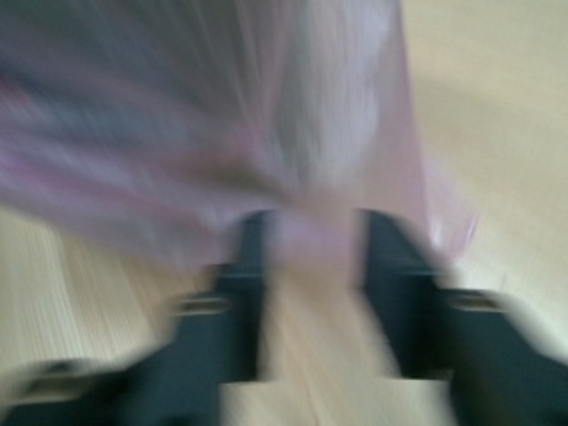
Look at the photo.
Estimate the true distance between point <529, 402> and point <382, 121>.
Approx. 8.2 in.
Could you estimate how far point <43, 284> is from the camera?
Approx. 8.2 in.
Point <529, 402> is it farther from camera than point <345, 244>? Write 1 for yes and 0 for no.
0
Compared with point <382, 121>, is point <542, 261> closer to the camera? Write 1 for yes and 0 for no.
1
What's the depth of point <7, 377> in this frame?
Approx. 6.9 in.
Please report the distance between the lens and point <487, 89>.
Approx. 9.6 in.
